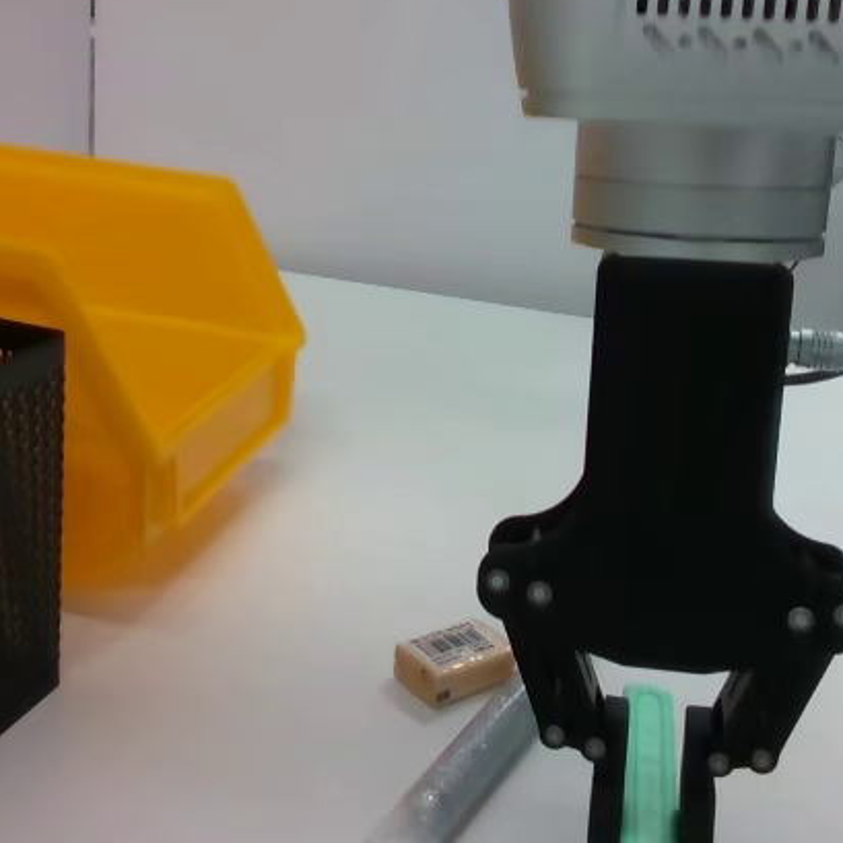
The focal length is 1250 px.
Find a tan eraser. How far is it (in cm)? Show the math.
Pixel: (454, 658)
Opposite edges: (441, 629), (464, 697)
Span in the image = √((464 − 441)² + (697 − 629)²) = 72 px
Actual span ≈ 2.3 cm
Distance from the camera = focal length × actual span / span in the image = 1250 × 2.3 / 72 = 39.9 cm
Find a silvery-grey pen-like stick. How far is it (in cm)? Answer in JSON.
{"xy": [462, 784], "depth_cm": 32.8}
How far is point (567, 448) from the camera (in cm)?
58.8
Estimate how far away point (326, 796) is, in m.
0.34
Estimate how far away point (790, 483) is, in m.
0.58
